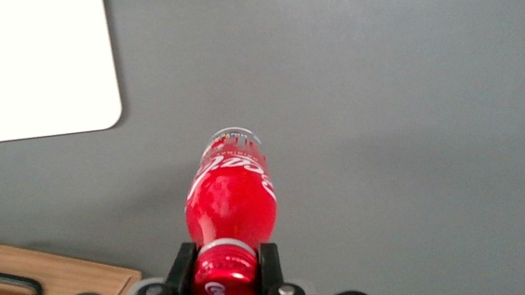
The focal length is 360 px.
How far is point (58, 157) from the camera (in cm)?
55.4
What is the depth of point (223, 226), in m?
0.158
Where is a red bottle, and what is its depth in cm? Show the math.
Position in the image: (230, 202)
Opposite edges: (188, 229), (272, 229)
Size in pixels = 272 - 188 = 84 px
Actual size ~ 4.0 cm
Distance = focal length * actual size / size in pixels = 360 * 4.0 / 84 = 17.1 cm
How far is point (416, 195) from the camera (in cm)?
57.2
